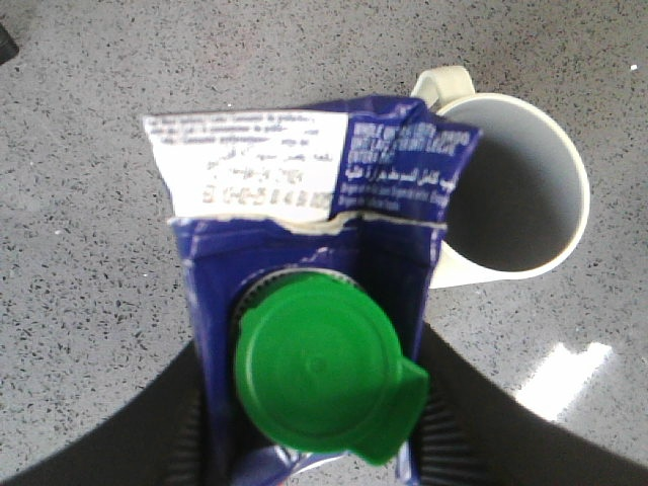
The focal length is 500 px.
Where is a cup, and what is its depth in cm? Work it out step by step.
Location: (518, 210)
Opposite edges: (495, 93), (514, 278)
Size in pixels = √((514 − 495)² + (278 − 93)²) = 186 px
Real size ≈ 8.6 cm
Depth = focal length × real size ÷ size in pixels = 500 × 8.6 ÷ 186 = 23.1 cm
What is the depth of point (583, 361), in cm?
30.8
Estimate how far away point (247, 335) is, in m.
0.080
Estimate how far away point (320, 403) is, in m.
0.082
